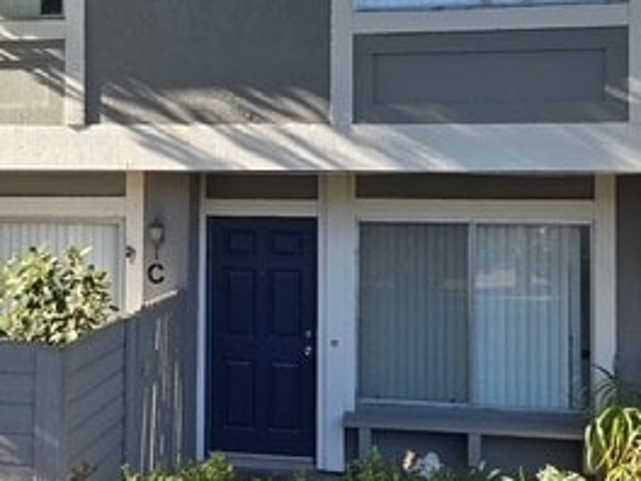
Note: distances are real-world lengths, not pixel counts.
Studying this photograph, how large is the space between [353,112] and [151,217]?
215cm

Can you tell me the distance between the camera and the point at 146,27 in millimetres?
9616

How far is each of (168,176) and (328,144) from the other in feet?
5.38

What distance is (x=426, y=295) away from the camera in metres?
10.3

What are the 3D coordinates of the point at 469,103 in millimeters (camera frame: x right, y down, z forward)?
(1212, -1132, 9280)

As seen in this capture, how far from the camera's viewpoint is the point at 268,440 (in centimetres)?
1040

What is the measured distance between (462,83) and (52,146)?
3599 millimetres

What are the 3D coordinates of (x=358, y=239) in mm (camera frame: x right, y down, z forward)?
(331, -17, 10293)

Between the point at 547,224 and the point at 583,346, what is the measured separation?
1088 millimetres

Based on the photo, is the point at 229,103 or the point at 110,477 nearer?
the point at 110,477

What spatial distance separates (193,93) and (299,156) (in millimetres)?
1110

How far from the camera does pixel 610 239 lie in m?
9.86

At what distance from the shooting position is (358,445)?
10.1 m

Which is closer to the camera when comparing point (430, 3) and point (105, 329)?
point (105, 329)

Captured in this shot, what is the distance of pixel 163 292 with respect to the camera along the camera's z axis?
33.4 feet

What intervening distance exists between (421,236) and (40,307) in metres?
3.72

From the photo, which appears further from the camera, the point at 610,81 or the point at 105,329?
the point at 610,81

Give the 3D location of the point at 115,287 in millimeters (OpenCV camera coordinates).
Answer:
(-1920, 444, 10307)

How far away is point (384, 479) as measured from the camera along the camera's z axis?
19.1 ft

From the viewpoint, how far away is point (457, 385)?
1023 centimetres

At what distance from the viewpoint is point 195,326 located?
1037cm
